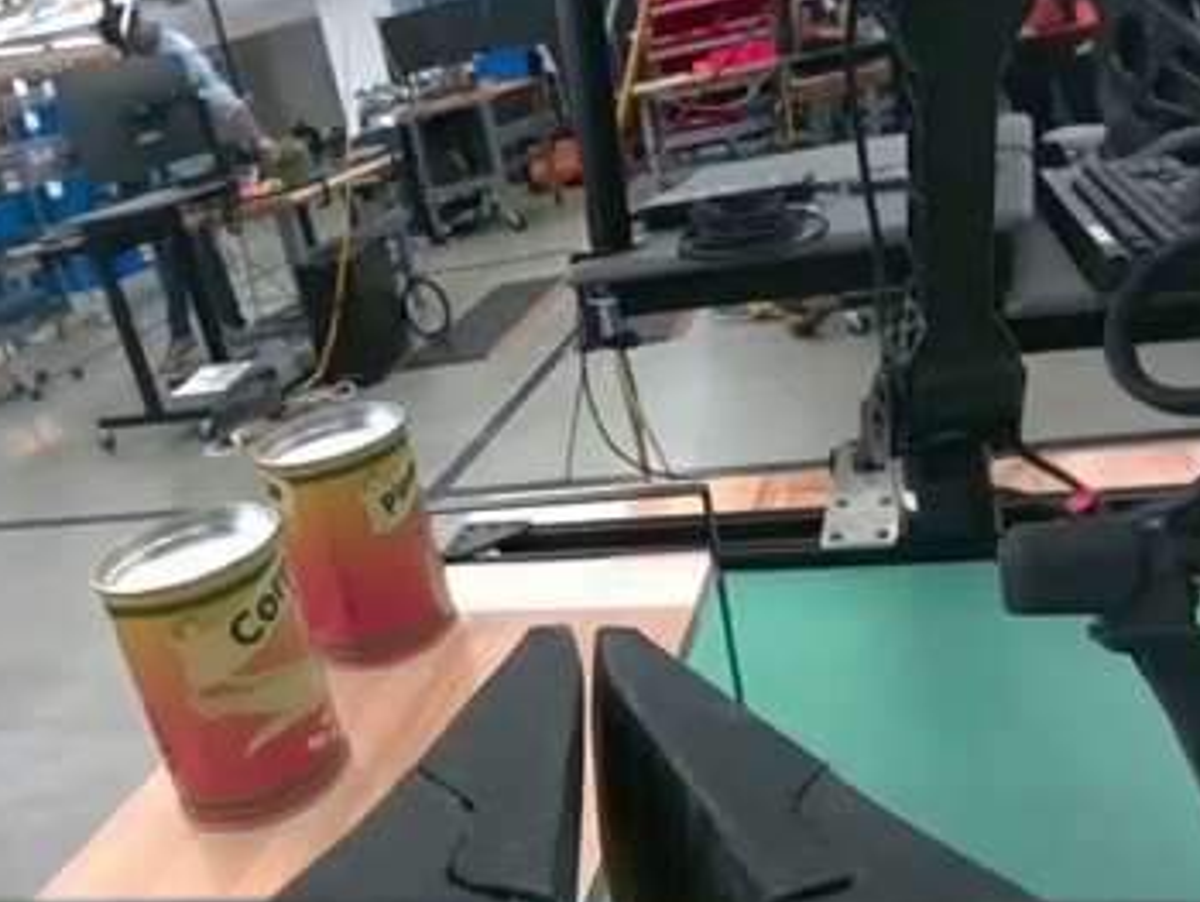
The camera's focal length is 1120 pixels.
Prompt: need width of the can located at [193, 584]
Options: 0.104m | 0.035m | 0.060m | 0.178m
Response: 0.060m

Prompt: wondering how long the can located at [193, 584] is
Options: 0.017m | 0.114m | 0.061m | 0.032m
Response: 0.114m

